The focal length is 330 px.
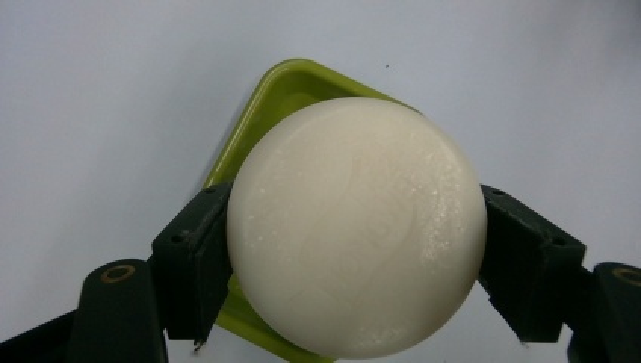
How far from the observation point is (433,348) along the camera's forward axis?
7.14 inches

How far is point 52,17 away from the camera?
0.668 ft

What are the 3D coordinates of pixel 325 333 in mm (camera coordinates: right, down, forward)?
(1, 34, 74)

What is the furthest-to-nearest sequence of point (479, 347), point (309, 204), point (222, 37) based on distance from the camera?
point (222, 37), point (479, 347), point (309, 204)

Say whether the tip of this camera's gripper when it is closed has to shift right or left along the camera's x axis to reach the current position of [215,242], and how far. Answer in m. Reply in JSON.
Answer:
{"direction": "left", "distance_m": 0.034}

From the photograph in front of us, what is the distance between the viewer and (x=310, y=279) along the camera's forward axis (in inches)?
2.90

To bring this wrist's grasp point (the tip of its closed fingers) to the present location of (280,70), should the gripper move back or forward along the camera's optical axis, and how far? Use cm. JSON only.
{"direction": "forward", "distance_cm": 5.2}

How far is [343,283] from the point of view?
7.3cm

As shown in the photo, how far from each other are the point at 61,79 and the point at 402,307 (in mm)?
235

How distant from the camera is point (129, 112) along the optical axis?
0.20 m

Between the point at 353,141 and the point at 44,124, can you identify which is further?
the point at 44,124

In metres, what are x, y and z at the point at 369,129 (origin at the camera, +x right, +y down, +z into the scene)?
(0.011, -0.012, 0.077)

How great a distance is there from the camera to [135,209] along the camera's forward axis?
18.9 cm

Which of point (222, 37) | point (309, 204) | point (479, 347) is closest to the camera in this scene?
point (309, 204)

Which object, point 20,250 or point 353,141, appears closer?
point 353,141

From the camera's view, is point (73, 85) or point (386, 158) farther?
point (73, 85)

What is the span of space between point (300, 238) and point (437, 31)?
0.19m

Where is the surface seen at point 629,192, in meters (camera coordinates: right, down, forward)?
(0.185, 0.007, 0.195)

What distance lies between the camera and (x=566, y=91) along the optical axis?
0.20 m

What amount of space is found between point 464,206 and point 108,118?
206mm

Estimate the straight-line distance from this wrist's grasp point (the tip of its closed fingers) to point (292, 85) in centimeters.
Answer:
9.0

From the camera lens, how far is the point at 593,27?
0.21 meters

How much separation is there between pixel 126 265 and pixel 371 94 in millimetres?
134

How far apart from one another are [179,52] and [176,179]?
79mm

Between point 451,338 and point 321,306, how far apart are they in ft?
0.47

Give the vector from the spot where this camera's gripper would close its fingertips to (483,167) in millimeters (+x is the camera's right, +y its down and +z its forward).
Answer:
(87, -16, 81)

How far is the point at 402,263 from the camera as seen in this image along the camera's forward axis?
0.240 feet
